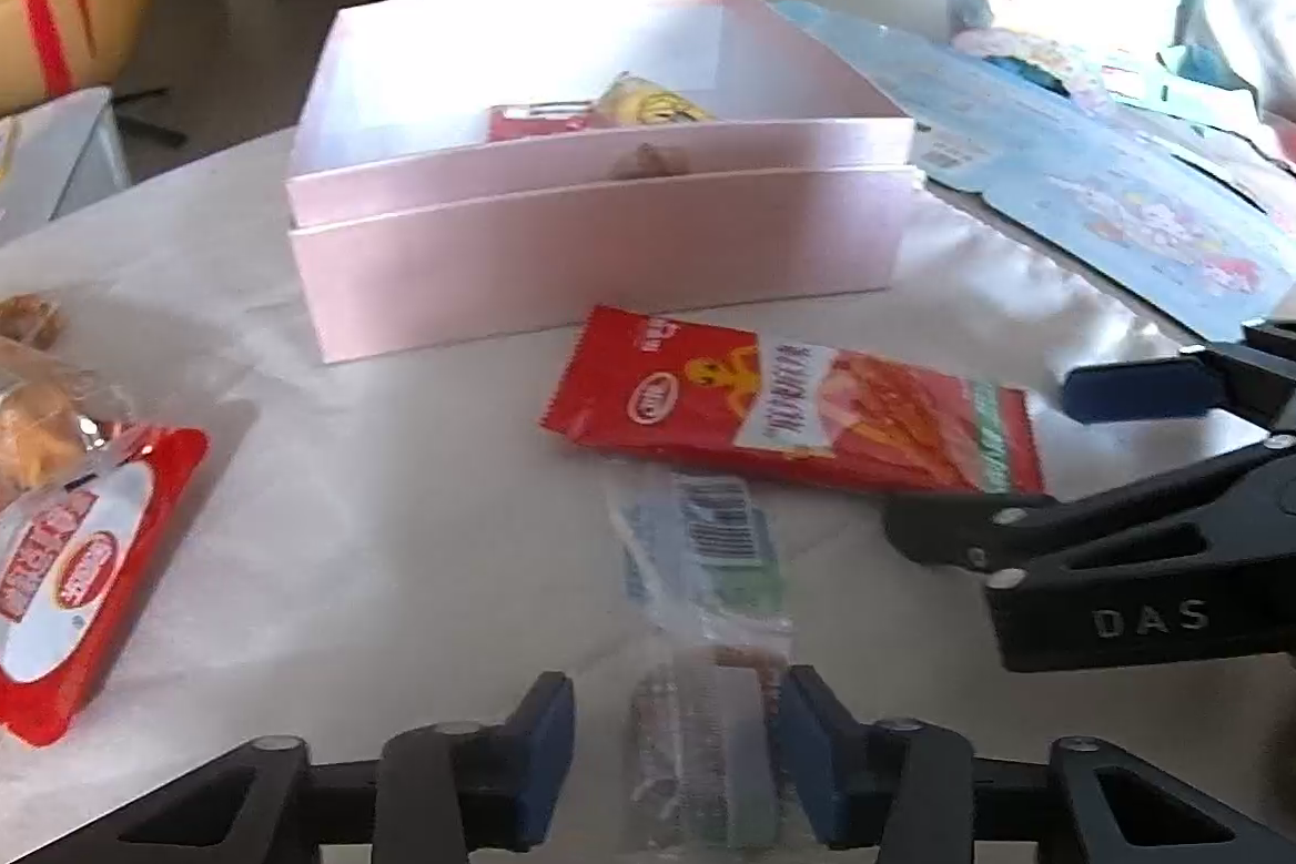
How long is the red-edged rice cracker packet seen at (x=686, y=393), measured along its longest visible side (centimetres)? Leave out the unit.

14.2

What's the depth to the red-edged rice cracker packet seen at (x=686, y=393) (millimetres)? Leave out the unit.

235

